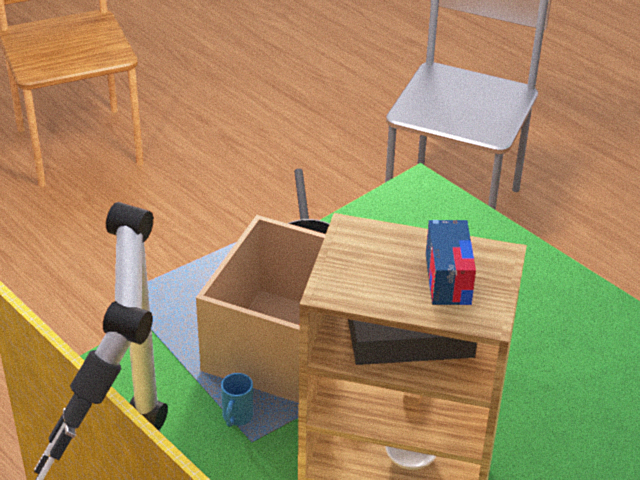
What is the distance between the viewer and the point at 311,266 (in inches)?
111.79

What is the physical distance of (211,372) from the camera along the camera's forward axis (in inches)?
108.04

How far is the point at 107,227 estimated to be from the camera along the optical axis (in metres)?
2.149

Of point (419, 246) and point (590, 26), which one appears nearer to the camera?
point (419, 246)

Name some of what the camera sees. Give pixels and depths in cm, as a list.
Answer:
- box (450, 262): 202.0 cm

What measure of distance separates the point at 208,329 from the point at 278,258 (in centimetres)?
29.1

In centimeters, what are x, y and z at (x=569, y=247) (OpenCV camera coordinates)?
(89.3, 2.7, 447.2)

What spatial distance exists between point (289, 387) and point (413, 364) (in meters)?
0.571

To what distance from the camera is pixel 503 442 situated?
2618 millimetres

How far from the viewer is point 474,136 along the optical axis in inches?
165.03

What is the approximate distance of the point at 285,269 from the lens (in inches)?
113.34

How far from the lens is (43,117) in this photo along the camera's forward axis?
503.2cm

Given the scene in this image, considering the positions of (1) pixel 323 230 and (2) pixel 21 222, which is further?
(2) pixel 21 222

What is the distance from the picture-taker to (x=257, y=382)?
2702 mm

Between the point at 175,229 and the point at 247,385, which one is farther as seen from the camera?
the point at 175,229

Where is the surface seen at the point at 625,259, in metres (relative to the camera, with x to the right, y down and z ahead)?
(1.082, 0.069, 4.428)

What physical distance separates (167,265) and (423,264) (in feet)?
7.673

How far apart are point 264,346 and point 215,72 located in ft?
9.394
